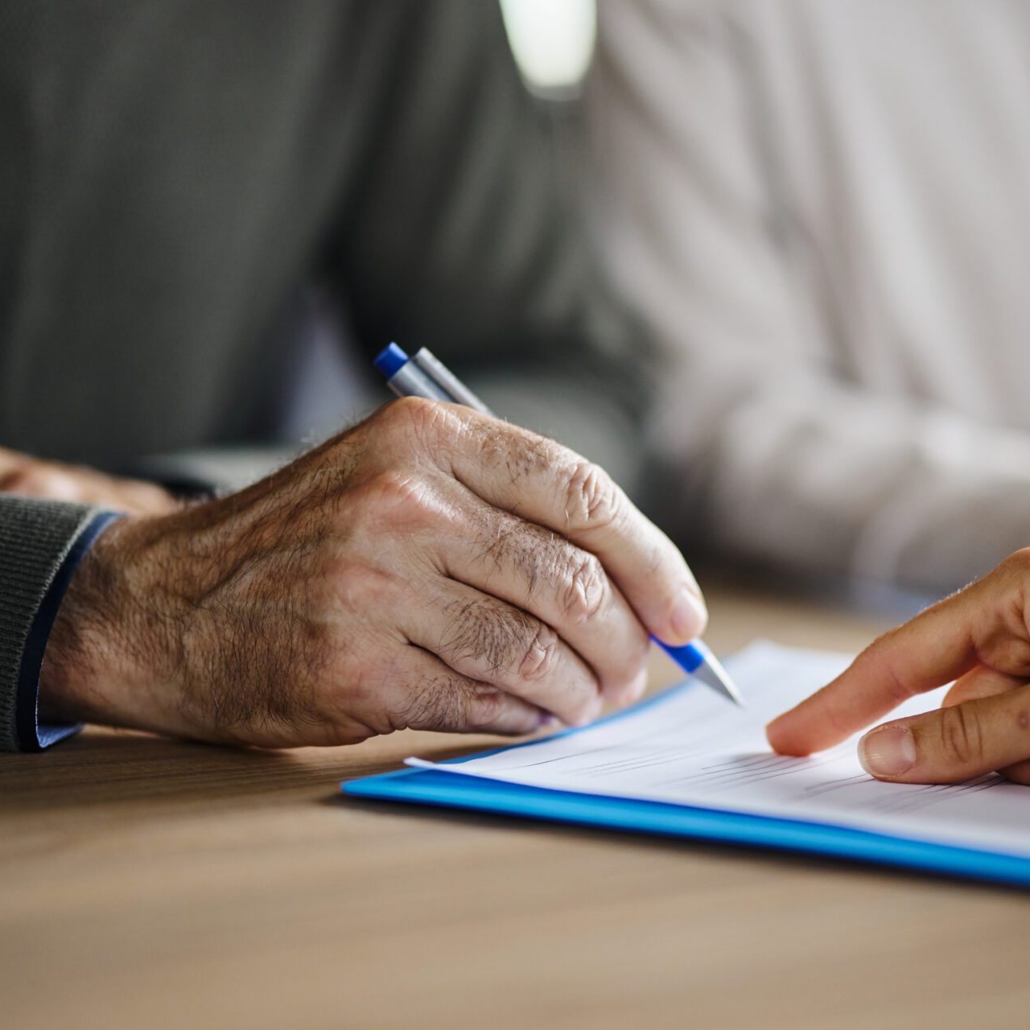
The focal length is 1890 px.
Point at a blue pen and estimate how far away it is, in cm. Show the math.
Pixel: (457, 393)
Endpoints: (392, 343), (741, 705)
Size in the image = √((741 - 392)² + (705 - 343)²) = 503 px
Physical size ≈ 12.0 cm
Distance = focal length · physical size / size in the image = 1890 · 12.0 / 503 = 45.1 cm
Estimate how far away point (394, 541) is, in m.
0.416
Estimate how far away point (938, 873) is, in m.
0.350
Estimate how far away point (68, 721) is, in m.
0.430
